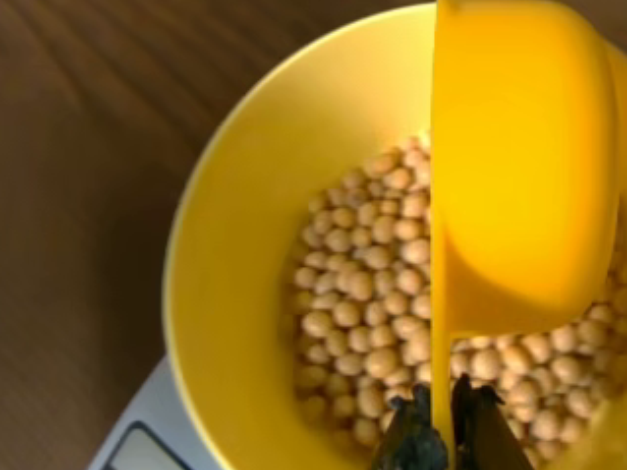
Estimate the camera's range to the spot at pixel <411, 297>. 16.4 centimeters.
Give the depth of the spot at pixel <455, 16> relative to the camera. 9.6 centimeters.
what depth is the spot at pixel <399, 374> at 15.6 centimeters.
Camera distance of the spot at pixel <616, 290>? 14.7 centimeters.
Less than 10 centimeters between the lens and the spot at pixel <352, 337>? No.
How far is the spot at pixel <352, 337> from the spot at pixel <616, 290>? 6.7 centimeters.
